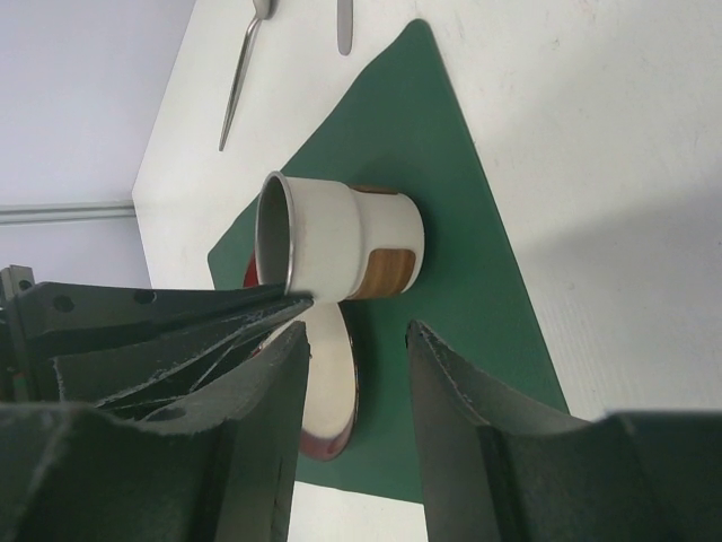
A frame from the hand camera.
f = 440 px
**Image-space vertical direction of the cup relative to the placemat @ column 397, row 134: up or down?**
Down

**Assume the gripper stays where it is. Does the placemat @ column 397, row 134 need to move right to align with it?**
No

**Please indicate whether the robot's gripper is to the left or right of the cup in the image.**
Right

